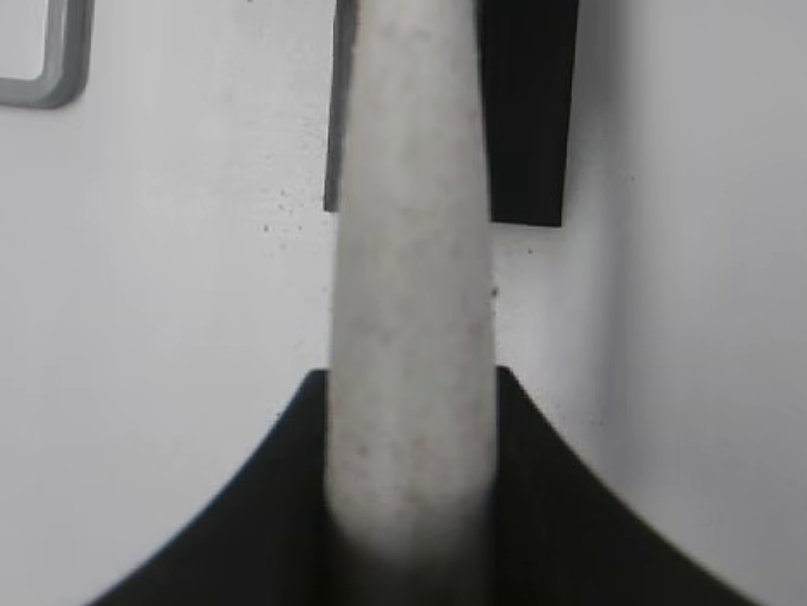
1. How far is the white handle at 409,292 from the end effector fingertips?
4.4cm away.
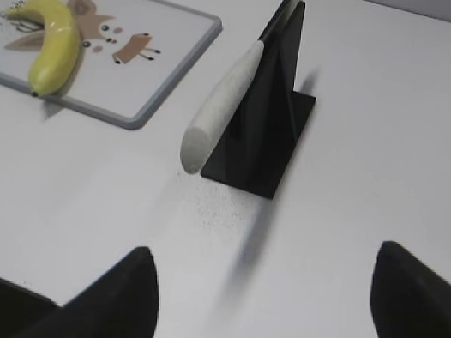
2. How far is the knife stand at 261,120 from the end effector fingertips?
28.2cm away.
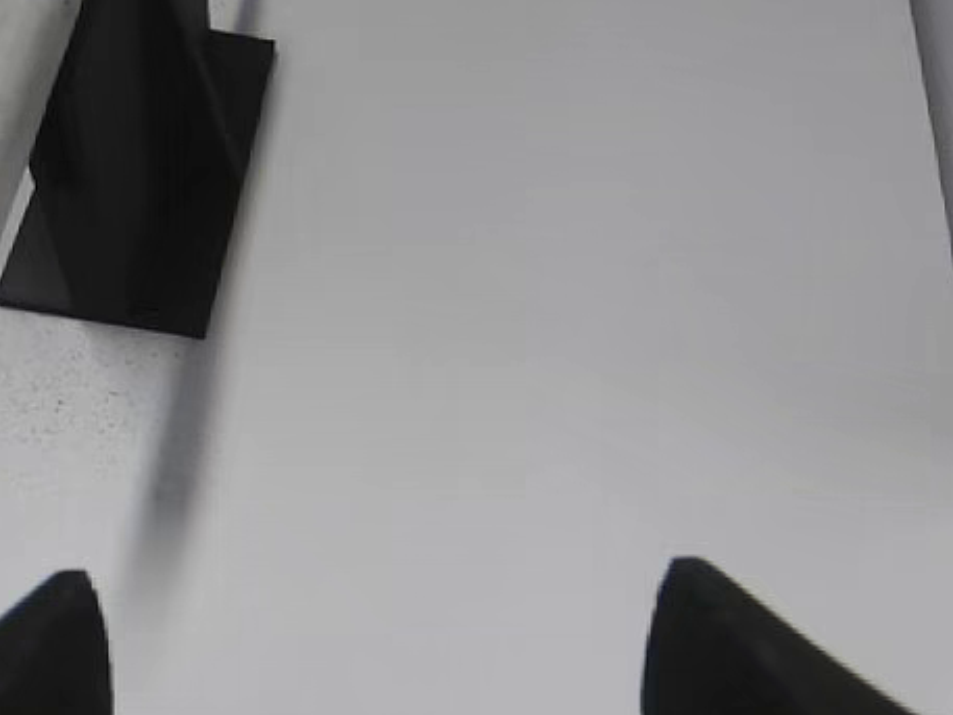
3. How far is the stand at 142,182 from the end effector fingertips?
28.7cm away.
